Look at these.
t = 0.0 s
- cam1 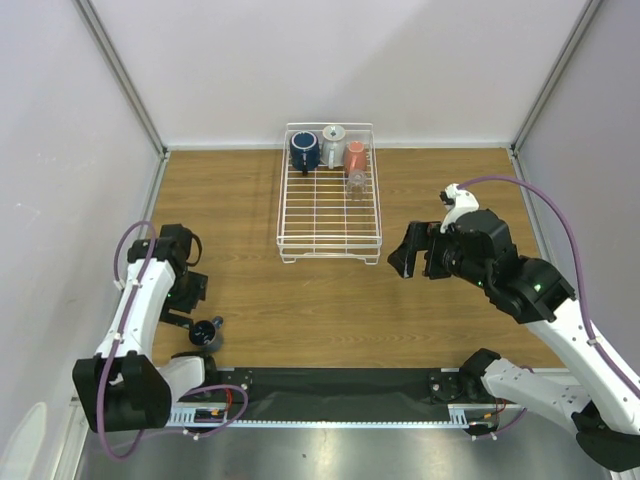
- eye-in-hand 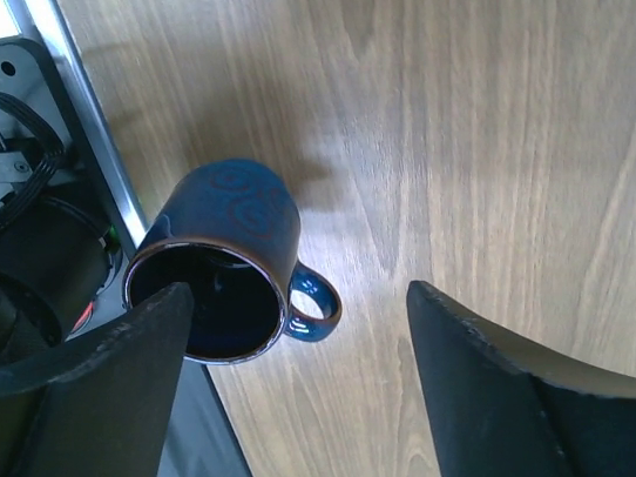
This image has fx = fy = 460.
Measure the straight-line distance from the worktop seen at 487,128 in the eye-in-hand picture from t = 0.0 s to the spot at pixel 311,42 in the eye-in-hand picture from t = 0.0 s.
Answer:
9 centimeters
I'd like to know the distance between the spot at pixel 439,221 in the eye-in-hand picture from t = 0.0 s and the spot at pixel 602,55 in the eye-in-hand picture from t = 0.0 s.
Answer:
10 centimeters
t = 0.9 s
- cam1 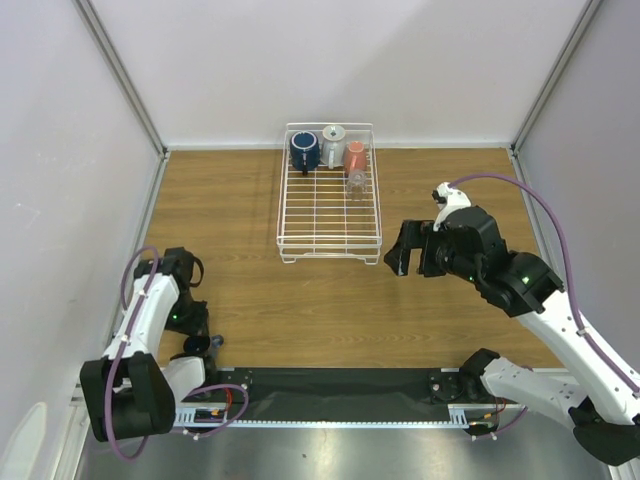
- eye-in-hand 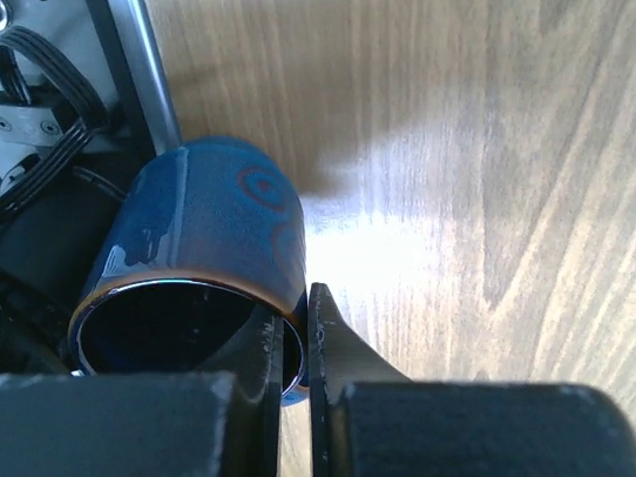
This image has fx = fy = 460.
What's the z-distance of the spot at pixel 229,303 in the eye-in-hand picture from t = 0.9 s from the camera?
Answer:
16 centimeters
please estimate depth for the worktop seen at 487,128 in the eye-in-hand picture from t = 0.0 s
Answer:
21 centimeters
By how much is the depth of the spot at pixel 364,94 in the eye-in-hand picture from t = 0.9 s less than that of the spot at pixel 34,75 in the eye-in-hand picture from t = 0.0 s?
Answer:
5 centimeters
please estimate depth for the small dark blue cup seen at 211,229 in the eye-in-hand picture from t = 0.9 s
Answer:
12 centimeters
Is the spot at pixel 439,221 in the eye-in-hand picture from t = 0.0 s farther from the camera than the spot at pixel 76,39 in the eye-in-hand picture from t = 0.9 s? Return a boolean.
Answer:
True
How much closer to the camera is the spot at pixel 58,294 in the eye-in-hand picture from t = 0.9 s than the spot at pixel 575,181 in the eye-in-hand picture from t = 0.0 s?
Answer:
7 centimeters
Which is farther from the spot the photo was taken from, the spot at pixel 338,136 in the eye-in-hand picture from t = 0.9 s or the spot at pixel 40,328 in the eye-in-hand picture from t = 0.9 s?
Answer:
The spot at pixel 338,136 in the eye-in-hand picture from t = 0.9 s
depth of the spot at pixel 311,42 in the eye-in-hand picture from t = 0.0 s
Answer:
19 centimeters
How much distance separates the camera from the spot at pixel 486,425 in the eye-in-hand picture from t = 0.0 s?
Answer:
9 centimeters
